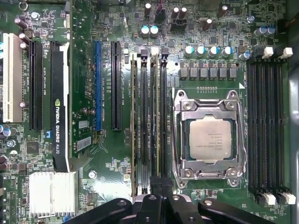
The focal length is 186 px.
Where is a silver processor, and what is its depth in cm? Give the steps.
Location: (212, 138)
Opposite edges: (210, 115), (210, 162)
Apparent size = 162 − 115 = 47 px
Real size ≈ 4.8 cm
Distance from the camera = focal length × real size ÷ apparent size = 186 × 4.8 ÷ 47 = 19.0 cm
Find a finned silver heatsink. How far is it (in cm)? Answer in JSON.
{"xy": [52, 193], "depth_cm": 18.0}
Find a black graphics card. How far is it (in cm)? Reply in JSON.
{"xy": [59, 107], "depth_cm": 12.3}
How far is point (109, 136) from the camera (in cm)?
19.3
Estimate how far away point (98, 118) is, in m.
0.184
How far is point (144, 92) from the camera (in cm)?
19.3
